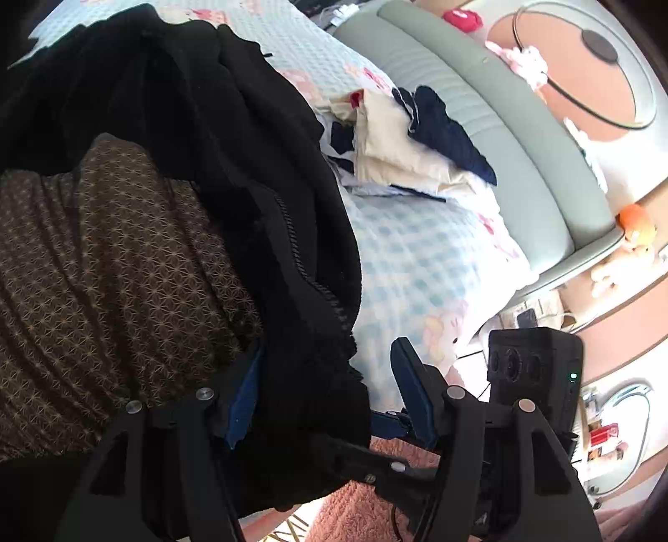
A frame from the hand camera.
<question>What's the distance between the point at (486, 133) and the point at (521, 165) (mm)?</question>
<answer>167 millimeters</answer>
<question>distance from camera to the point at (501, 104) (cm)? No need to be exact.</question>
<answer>61 centimeters</answer>
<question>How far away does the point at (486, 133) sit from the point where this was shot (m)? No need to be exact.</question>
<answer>0.69 meters</answer>
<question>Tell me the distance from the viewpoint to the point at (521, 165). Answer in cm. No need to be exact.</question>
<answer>64 centimeters</answer>
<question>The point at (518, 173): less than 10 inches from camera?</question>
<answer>no</answer>
